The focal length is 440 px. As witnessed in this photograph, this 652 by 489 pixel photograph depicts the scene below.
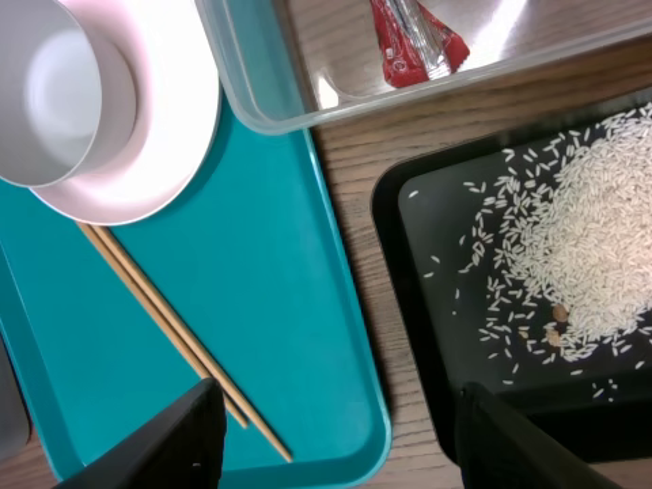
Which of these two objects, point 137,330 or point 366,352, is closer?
point 366,352

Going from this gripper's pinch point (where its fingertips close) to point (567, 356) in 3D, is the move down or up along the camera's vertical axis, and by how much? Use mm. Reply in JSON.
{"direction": "down", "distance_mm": 34}

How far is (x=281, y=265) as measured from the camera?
1.004 feet

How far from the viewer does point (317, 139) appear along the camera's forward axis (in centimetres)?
28.7

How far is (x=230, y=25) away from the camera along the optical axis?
7.69 inches

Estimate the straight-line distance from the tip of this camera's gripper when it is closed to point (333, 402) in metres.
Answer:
0.233

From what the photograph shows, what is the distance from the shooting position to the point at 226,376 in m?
0.331

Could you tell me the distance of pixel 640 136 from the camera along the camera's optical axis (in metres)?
0.234

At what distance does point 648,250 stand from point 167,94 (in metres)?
0.313

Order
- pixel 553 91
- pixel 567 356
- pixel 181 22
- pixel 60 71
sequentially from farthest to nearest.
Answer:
pixel 60 71 > pixel 181 22 > pixel 567 356 > pixel 553 91

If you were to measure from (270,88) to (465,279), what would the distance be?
161 millimetres

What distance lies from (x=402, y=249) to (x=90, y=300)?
25.3 centimetres

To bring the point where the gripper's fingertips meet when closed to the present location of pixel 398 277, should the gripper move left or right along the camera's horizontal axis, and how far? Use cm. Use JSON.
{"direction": "right", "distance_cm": 4.4}

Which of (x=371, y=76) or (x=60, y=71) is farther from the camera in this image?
(x=60, y=71)

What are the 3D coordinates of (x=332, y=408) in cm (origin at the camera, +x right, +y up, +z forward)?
(0.5, -11.7, 31.5)

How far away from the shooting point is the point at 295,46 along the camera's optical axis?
27.5cm

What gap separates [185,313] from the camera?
334mm

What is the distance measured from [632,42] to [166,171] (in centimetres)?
29.4

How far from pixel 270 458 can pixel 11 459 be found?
10.52 inches

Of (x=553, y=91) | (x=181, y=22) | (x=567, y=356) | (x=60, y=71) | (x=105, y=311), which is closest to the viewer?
(x=553, y=91)

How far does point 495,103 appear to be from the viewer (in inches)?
9.99

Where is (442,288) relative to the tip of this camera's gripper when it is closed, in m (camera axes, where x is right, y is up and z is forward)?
(0.072, 0.006, 0.184)

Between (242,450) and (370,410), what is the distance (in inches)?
4.36

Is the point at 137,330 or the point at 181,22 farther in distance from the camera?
the point at 137,330

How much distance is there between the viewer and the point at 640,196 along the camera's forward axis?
237 mm

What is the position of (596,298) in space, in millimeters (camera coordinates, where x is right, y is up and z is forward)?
(159, -32, 253)

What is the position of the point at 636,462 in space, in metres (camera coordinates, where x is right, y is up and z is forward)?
(0.191, -0.134, 0.263)
